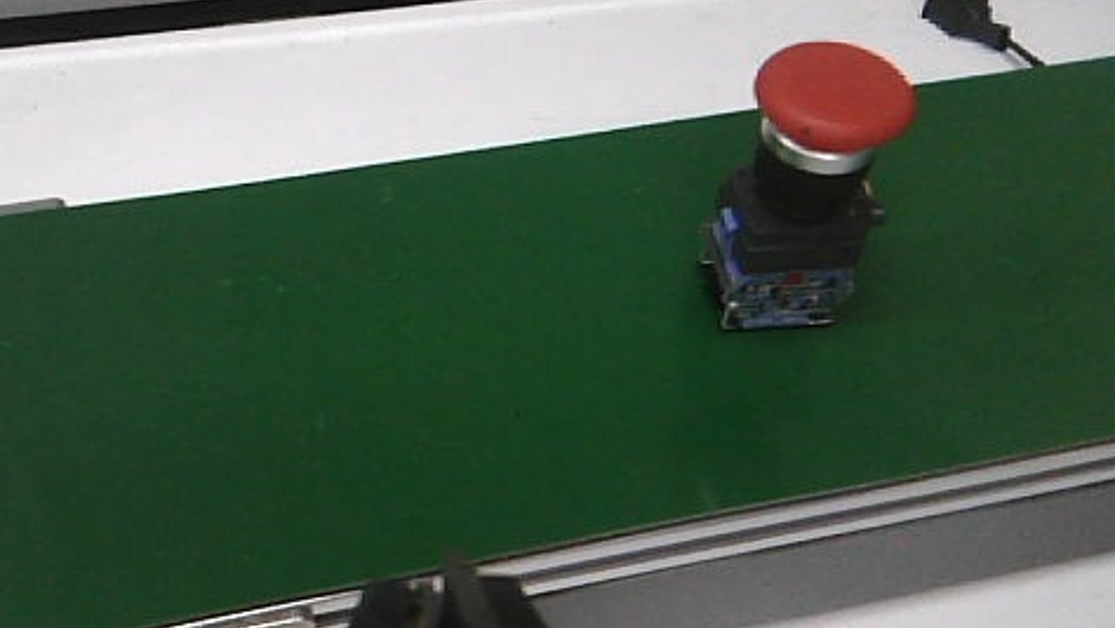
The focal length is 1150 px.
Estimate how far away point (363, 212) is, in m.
0.360
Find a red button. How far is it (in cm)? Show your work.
Position in the image: (838, 99)
Edges: (758, 97), (913, 97)
Apparent size = 913 - 758 = 155 px
True size ≈ 3.6 cm
Depth = focal length · true size / apparent size = 1150 · 3.6 / 155 = 26.7 cm
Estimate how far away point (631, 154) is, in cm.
37.8
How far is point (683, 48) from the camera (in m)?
0.528
